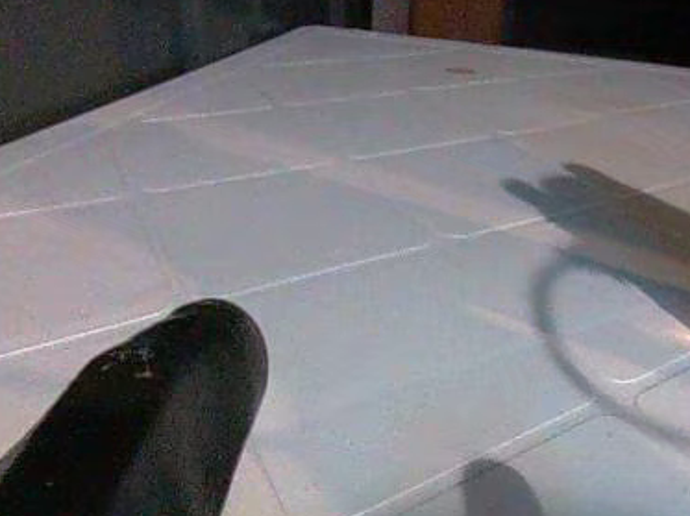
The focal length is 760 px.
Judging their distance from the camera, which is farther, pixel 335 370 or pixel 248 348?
pixel 335 370

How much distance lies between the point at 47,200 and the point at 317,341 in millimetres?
165

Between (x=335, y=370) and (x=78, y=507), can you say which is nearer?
(x=78, y=507)

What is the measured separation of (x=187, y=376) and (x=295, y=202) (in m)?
0.274

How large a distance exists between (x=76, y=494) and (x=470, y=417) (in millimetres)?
161

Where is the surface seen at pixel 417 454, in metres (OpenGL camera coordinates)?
(0.019, -0.052, -0.197)

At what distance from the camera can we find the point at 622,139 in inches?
18.09

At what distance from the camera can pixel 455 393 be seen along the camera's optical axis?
0.727 ft

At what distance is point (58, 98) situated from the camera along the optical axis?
467mm

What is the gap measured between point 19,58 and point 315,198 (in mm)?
195

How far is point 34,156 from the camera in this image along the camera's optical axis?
0.398 m

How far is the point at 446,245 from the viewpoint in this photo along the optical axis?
313mm

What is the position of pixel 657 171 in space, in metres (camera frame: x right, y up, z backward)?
(0.174, 0.049, -0.406)

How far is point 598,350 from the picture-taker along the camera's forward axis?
24.3 cm

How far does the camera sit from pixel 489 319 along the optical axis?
0.853 feet

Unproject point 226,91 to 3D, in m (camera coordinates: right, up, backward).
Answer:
(-0.077, 0.111, -0.527)

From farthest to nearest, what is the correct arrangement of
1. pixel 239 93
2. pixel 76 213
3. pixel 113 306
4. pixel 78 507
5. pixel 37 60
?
pixel 239 93
pixel 37 60
pixel 76 213
pixel 113 306
pixel 78 507

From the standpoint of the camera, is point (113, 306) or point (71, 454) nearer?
point (71, 454)

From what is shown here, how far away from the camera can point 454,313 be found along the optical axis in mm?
264

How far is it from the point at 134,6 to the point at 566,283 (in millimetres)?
370

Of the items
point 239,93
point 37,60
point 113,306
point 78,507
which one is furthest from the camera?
point 239,93

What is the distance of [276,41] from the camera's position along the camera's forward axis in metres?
0.697

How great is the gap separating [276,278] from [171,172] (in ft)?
0.407
